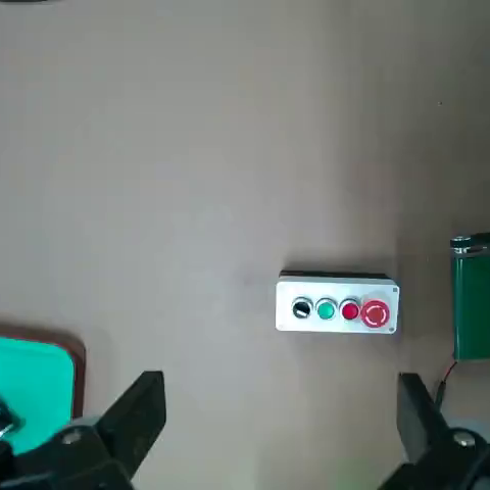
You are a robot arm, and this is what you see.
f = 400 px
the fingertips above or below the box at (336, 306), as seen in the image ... Below
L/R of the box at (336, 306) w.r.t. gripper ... Right
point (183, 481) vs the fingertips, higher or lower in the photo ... Lower
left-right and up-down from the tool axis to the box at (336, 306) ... Right by 45 mm, then down by 75 mm
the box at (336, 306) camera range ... 543 mm
